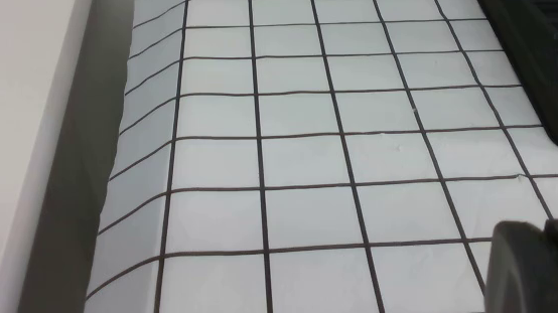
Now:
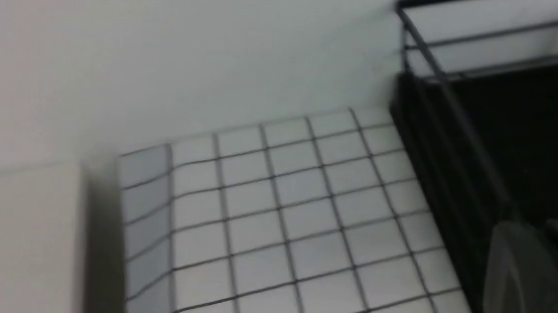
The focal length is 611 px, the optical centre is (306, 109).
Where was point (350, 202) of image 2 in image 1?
[393, 3]
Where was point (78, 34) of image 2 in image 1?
out of view
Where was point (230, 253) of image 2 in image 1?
[252, 24]
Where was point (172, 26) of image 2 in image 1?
out of view
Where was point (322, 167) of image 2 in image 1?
out of view
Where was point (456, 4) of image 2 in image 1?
out of view
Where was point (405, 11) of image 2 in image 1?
out of view
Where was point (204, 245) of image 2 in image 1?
[223, 14]
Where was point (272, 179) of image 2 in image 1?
out of view
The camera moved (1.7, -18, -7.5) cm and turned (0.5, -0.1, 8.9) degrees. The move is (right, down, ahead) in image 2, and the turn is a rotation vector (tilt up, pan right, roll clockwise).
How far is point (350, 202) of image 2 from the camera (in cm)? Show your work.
Same point in image 1: (393, 3)
Lens distortion: small
Without the rotation = (393, 3) rotated by (-0.5, 0.1, -8.9) degrees = (377, -4)
Shift in y = -4 − 202 = -206 px
Pixels from centre = -4 − 109 = -113 px
Depth = (focal length × move down − pixels from centre × move ahead) ÷ shift = (611 × (-18) − (-113) × (-7.5)) ÷ (-206) = (-10998 − 847.5) ÷ (-206) = -11845.5 ÷ (-206) = 57.5 cm
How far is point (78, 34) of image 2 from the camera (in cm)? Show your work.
Same point in image 1: out of view, so can't triangulate
Estimated depth ≈ 55.0 cm
